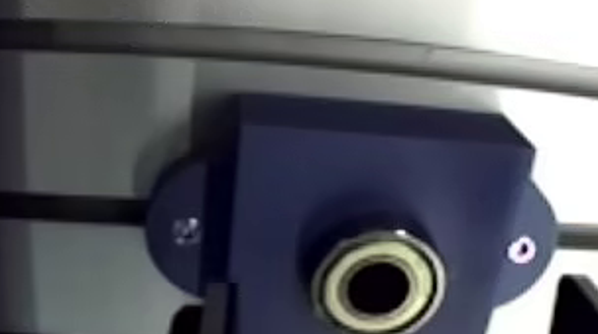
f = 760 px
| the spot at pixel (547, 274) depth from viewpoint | 23.2 cm |
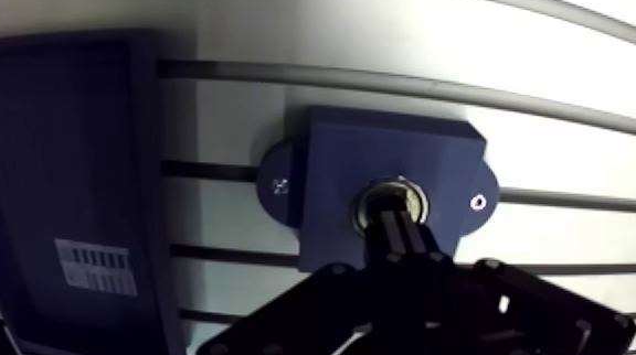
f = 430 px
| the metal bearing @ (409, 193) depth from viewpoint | 17.9 cm |
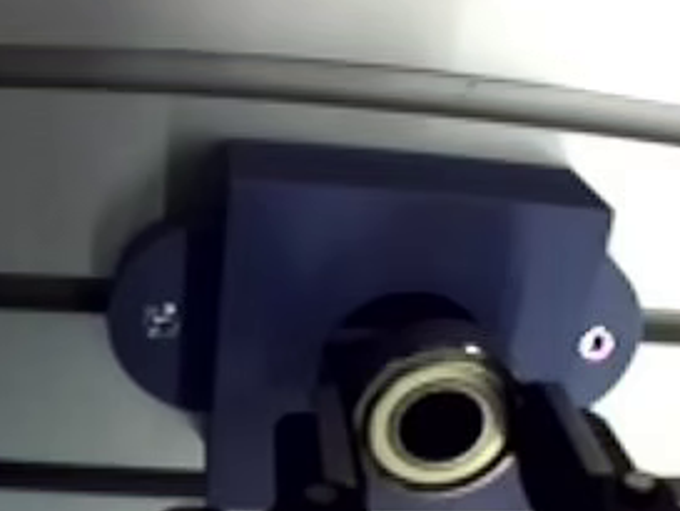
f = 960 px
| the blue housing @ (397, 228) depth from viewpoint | 17.7 cm |
